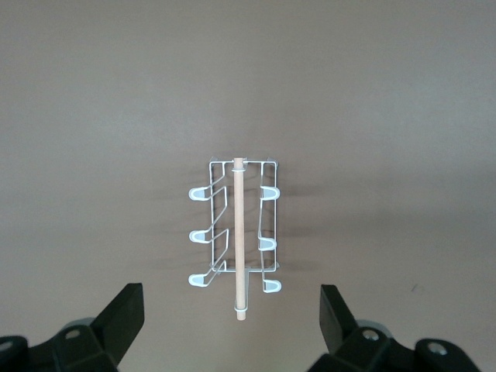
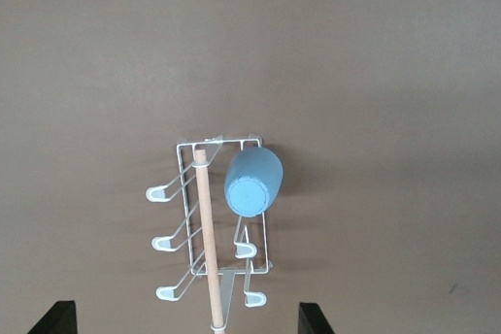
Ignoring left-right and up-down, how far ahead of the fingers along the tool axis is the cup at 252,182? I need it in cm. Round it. Looking down the gripper's axis, the fingertips are behind the cup at 252,182 by 28 cm.
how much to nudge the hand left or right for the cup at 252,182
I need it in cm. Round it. The TCP must translate sideways to align with the cup at 252,182, by 6 cm to the right.
